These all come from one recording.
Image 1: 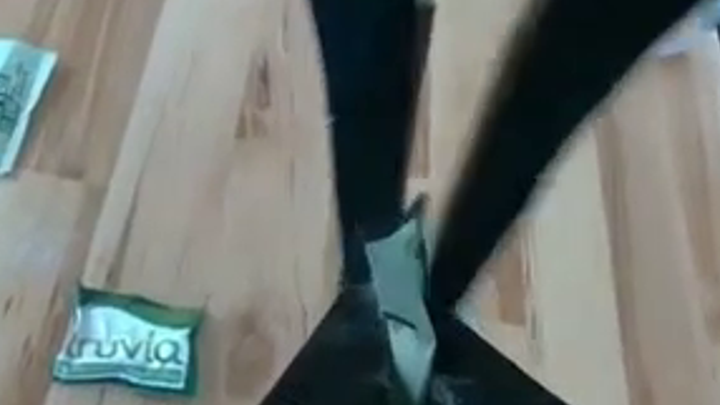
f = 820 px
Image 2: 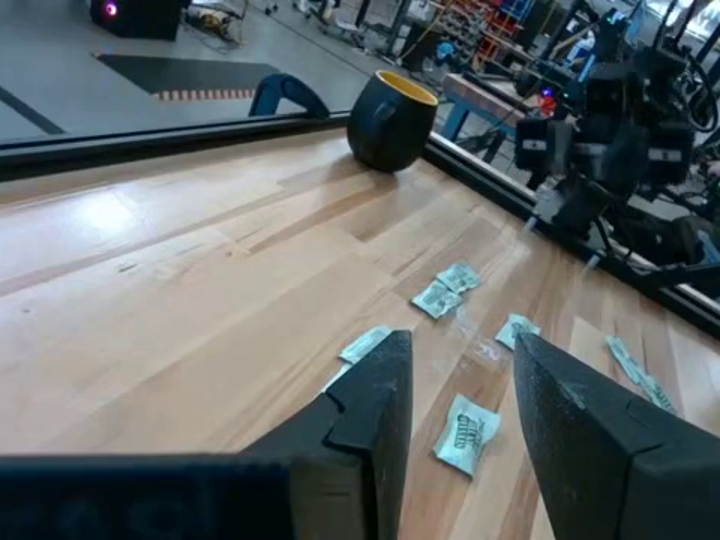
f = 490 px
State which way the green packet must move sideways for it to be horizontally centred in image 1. right
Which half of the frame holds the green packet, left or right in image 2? right
